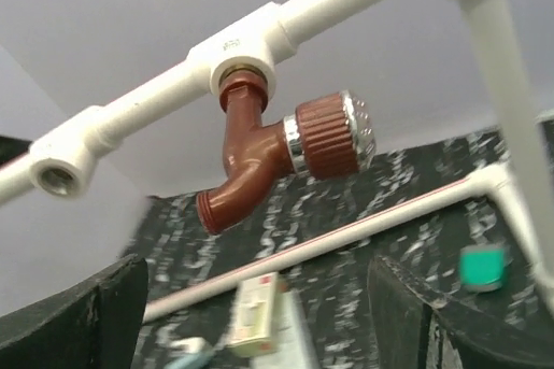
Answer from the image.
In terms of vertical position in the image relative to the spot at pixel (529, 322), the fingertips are further up.
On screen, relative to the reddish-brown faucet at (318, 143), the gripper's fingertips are lower.
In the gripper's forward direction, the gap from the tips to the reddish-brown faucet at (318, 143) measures 6 centimetres.
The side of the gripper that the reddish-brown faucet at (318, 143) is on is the right.
